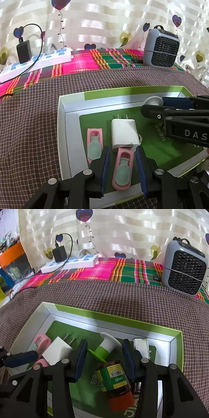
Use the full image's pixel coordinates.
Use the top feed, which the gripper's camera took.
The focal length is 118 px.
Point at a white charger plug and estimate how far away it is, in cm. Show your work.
Position in the image: (124, 134)
Edge pixels: (111, 135), (137, 134)
Size in the image = √((137 - 111)² + (135 - 134)²) = 26 px
Real size ≈ 3.2 cm
Depth = focal length × real size / size in the image = 118 × 3.2 / 26 = 14.5 cm
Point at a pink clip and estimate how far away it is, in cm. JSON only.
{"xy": [122, 172], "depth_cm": 10.6}
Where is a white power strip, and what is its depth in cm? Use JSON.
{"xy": [36, 64], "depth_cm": 24.2}
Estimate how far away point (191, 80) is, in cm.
35.4
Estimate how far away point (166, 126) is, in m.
0.098
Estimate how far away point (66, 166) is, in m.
0.107
